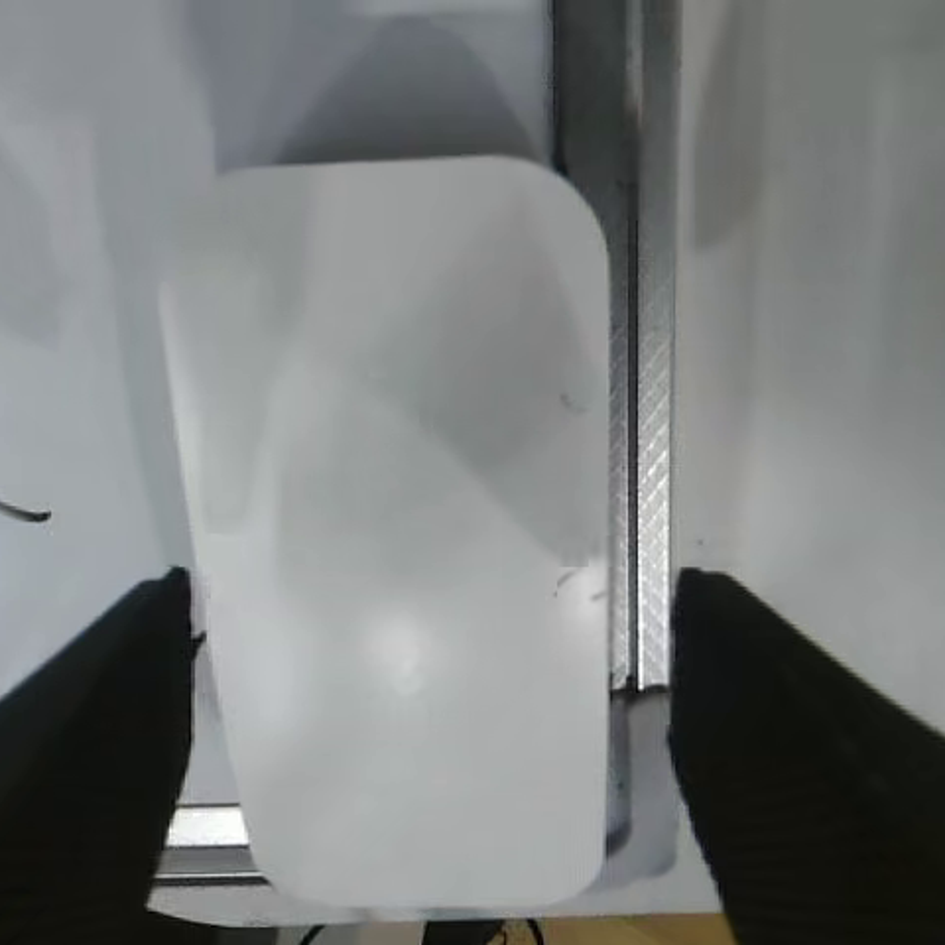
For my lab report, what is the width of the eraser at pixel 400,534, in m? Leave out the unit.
0.059

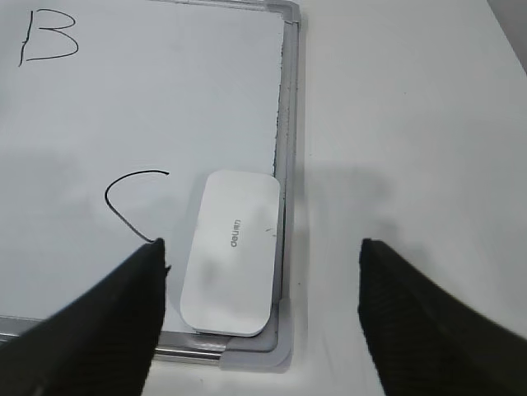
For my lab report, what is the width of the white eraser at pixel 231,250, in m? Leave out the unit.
0.060

